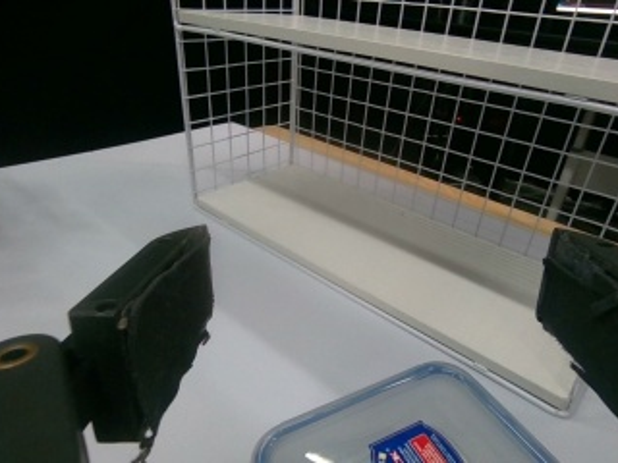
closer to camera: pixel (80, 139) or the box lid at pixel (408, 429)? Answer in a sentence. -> Between pixel (80, 139) and the box lid at pixel (408, 429), the lens is nearest to the box lid at pixel (408, 429).
